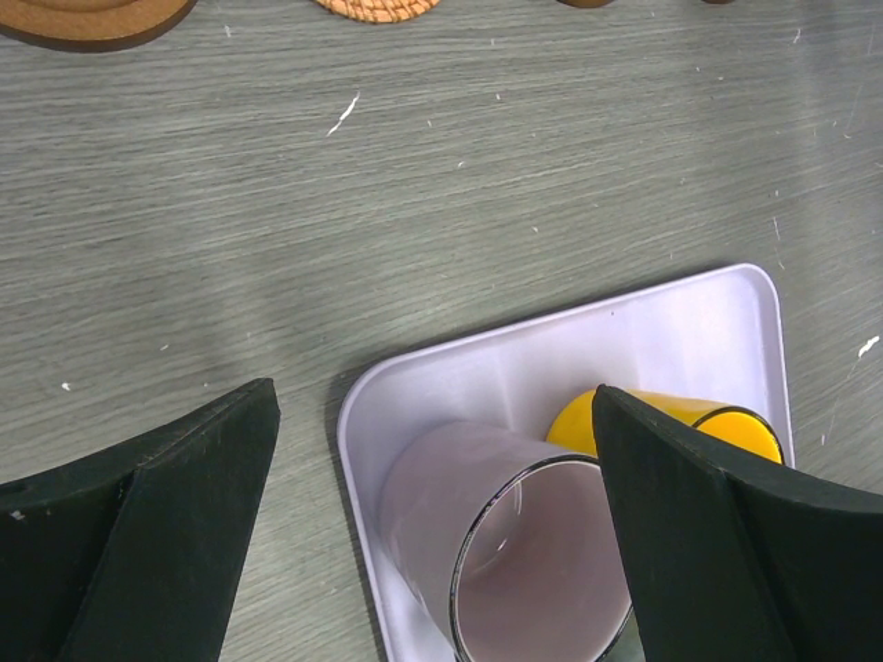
Comparing the lavender rectangular tray at (700, 337) with the wooden coaster at (57, 24), the object farther away from the gripper's fingertips is the lavender rectangular tray.
Relative to the mauve cup at (498, 534), the lavender rectangular tray at (700, 337) is on the right in the image.
Pushing the wooden coaster at (57, 24) to the mauve cup at (498, 534) moves it, in depth from the camera, farther
